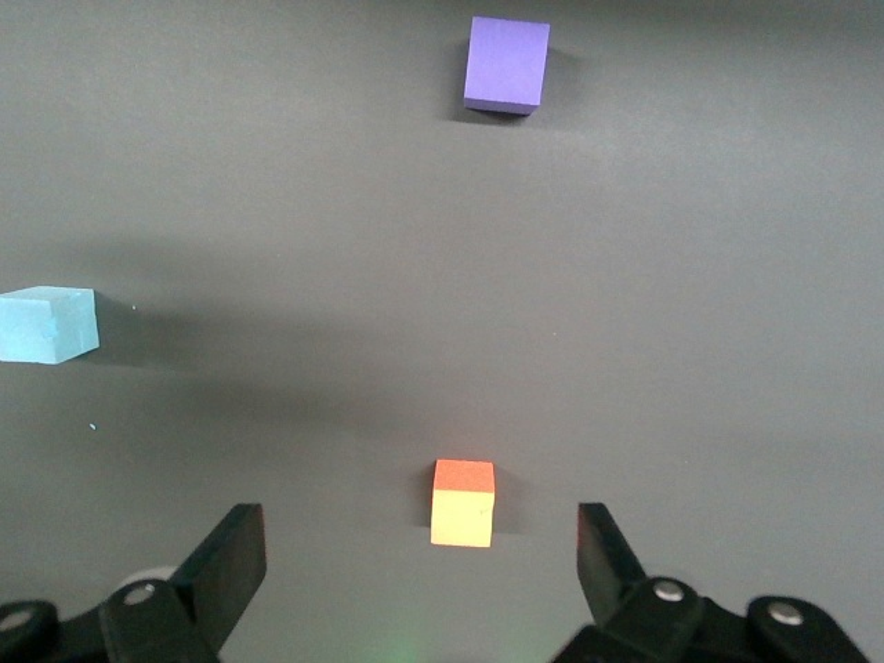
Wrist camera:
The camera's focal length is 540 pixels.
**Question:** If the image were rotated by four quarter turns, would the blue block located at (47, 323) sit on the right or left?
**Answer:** Left.

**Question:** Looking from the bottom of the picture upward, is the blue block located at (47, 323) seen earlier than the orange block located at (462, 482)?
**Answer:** No.

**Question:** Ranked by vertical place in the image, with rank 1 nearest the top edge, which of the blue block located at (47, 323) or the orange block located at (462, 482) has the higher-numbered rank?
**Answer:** The orange block.

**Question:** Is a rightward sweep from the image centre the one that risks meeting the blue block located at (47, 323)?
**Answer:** No.

